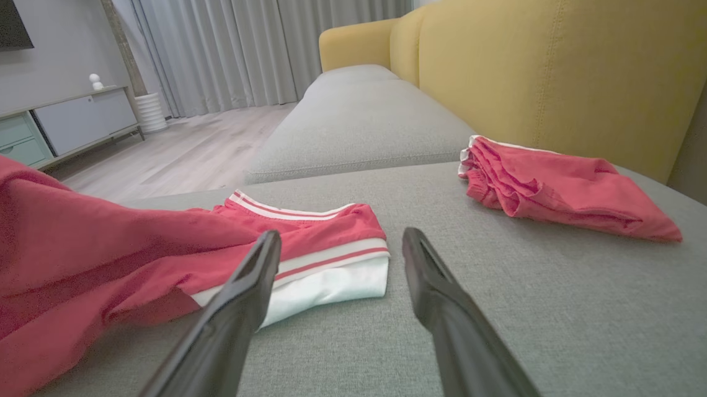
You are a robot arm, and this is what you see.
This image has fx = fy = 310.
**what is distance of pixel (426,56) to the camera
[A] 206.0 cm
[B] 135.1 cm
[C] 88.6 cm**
B

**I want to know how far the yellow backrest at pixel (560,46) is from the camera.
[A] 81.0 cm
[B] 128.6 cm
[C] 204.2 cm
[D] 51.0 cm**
D

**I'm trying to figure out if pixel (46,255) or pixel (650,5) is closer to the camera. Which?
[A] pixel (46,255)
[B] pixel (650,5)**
A

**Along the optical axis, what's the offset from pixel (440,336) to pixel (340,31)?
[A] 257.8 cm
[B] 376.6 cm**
A

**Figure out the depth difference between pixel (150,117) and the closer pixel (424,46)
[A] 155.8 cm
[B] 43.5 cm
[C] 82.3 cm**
A

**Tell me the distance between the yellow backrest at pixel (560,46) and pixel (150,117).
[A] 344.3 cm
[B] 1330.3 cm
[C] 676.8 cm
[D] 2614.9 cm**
A

